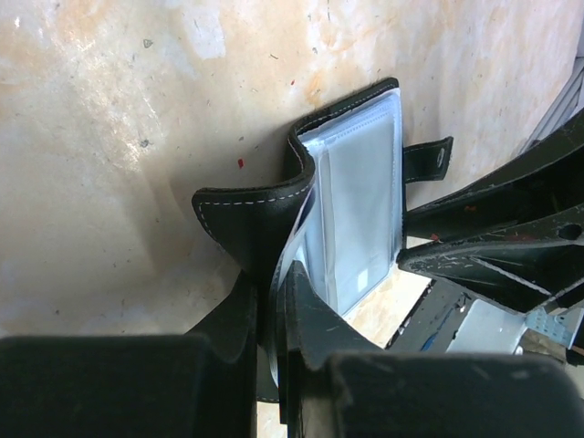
What distance separates point column 400, row 57 from the camera?
[1] 385 millimeters
[2] 200 millimeters
[3] 104 millimeters

[2] 200 millimeters

how far away is point column 498, row 213 from point column 106, row 234
[1] 324 millimeters
[2] 204 millimeters
[3] 512 millimeters

[2] 204 millimeters

How far away does point column 395, row 88 sit from the point where this was shot?
[1] 98 millimeters
[2] 187 millimeters

[2] 187 millimeters

